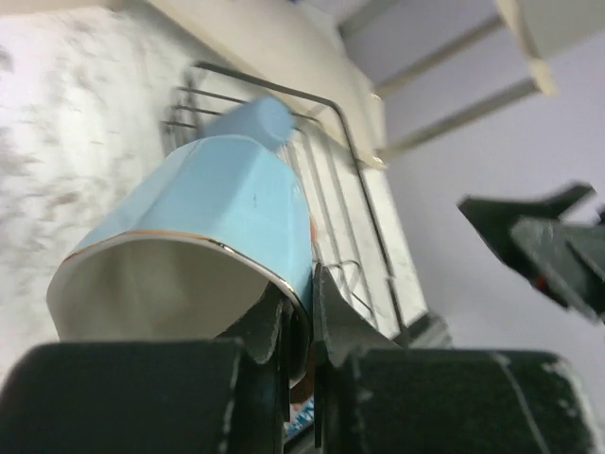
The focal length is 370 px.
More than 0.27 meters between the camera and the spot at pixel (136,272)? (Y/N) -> N
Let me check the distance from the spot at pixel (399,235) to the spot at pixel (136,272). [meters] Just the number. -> 0.699
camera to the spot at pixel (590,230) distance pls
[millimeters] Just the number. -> 236
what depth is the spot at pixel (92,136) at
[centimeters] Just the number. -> 37.6
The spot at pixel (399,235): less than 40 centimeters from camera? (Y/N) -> N
